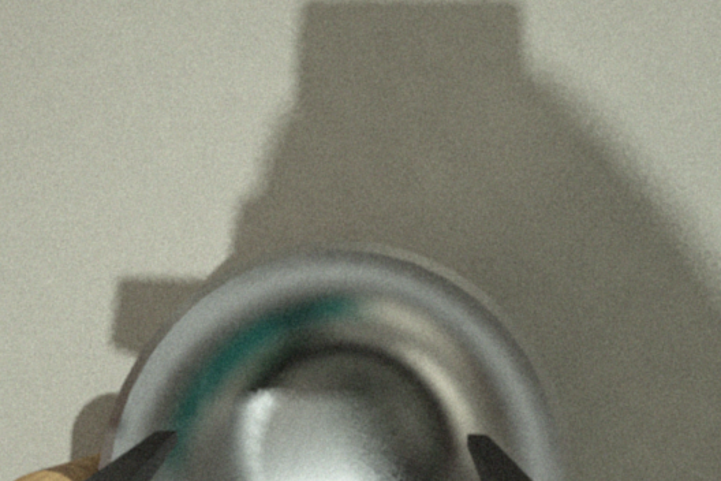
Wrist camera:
the bowl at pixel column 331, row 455 lateral offset from jaws: right 0.001 meters
the spot at pixel column 376, row 193 lateral offset from jaws: right 0.016 meters
the spot at pixel column 268, row 90 lateral offset from jaws: left 0.025 meters
viewer distance to the spot at pixel column 268, row 90: 0.203 meters
